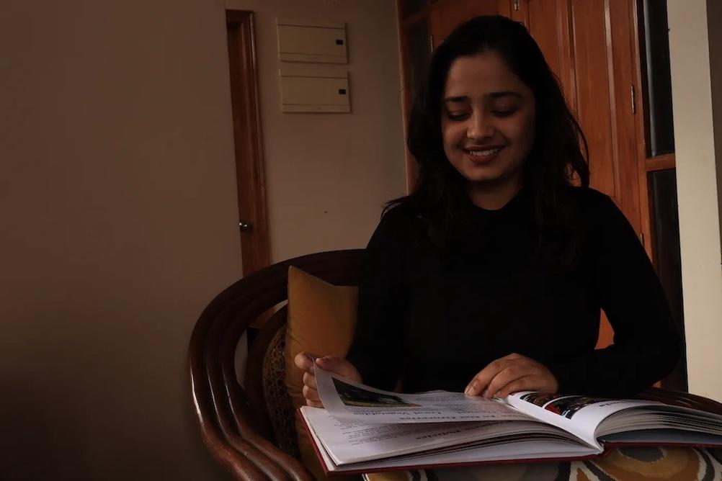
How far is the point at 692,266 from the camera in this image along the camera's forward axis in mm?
2195

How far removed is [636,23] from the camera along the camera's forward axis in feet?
8.34

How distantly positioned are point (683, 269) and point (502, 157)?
4.33ft

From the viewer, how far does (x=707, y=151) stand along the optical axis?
6.89 ft

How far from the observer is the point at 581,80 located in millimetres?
2869

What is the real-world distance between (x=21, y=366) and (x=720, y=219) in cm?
182

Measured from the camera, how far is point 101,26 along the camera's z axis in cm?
123

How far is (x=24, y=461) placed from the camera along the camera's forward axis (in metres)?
1.17

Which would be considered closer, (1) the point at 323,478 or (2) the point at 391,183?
(1) the point at 323,478

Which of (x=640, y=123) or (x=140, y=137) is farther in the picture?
(x=640, y=123)

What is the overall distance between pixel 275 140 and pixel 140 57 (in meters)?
2.95

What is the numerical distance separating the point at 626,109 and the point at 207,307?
197 centimetres

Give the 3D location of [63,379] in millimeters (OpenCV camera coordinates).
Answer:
(-484, 226, 1199)

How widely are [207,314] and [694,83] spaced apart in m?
1.65

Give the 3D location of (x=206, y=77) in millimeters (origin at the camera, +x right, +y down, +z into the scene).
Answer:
(-276, -292, 1316)

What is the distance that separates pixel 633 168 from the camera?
2611mm

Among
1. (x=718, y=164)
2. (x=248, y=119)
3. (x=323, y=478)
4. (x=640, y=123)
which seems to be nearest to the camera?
(x=323, y=478)

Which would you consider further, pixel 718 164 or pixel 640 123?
pixel 640 123

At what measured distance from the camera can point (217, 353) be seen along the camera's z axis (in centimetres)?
112

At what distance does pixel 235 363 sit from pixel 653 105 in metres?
1.82

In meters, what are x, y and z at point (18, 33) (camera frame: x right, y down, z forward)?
(-0.54, -0.33, 1.17)

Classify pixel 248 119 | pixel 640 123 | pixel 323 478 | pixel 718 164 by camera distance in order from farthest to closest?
pixel 248 119 > pixel 640 123 > pixel 718 164 > pixel 323 478

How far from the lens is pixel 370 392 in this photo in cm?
86
